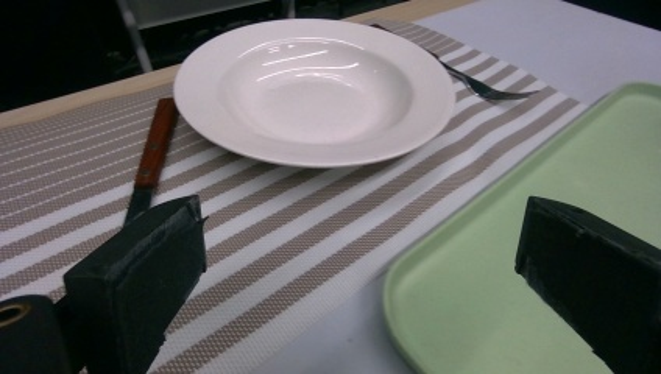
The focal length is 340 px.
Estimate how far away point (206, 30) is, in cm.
164.0
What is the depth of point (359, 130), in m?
0.267
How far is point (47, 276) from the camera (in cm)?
17.9
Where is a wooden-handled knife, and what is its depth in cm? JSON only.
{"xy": [150, 151], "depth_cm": 23.6}
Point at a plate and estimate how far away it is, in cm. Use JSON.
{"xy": [312, 88], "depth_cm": 30.6}
